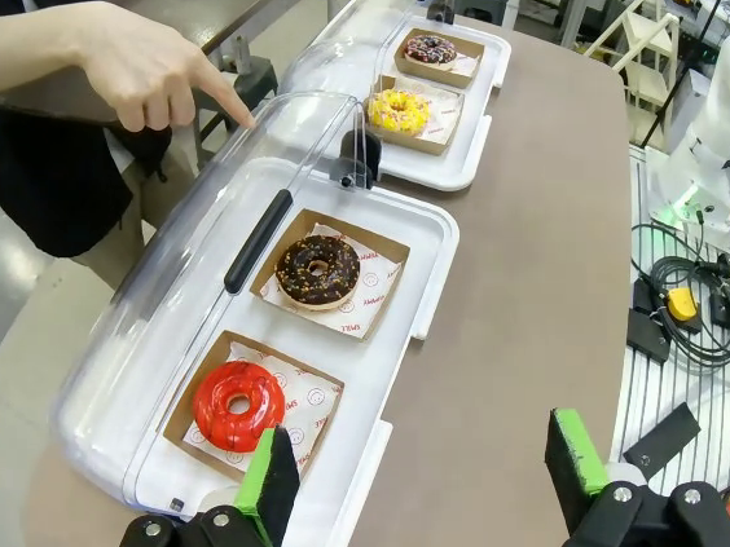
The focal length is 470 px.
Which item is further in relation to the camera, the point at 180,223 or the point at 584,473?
the point at 180,223

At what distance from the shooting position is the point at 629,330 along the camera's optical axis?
2.216ft

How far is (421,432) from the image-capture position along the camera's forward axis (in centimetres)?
46.0

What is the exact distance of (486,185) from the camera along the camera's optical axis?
64.4 centimetres

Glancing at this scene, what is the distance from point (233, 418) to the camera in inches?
16.62

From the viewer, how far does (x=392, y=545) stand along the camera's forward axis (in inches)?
15.65

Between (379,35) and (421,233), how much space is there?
260 millimetres

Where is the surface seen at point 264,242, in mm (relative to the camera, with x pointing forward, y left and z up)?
(338, 74, 23)

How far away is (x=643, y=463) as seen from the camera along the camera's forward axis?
558mm

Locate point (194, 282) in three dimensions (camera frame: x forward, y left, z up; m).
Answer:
(0.338, 0.129, -0.006)

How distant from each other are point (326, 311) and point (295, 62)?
313 mm

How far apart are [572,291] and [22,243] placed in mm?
2054

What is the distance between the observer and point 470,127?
696 millimetres

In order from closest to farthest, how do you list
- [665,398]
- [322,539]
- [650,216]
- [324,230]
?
[322,539]
[324,230]
[665,398]
[650,216]

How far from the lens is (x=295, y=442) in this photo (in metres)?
0.445

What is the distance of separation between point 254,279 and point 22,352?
4.784 feet

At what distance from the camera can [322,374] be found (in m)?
0.455

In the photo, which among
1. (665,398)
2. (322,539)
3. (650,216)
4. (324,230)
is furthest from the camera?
(650,216)

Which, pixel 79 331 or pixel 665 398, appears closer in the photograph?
pixel 665 398

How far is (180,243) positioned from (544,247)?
0.450 metres

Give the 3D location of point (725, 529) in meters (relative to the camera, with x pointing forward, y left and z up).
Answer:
(0.064, -0.073, -0.051)

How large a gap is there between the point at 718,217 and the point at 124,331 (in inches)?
41.57

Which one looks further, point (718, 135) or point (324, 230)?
point (718, 135)
